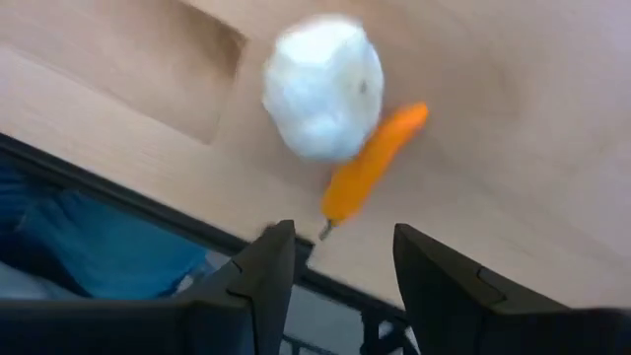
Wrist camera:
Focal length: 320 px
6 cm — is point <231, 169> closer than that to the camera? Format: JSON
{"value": false}
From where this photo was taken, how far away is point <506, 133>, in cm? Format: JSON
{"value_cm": 10.5}
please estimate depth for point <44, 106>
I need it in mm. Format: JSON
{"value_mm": 129}
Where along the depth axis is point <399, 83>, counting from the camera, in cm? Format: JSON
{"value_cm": 10.1}
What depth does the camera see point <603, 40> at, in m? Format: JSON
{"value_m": 0.085}
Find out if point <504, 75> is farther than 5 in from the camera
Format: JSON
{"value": false}
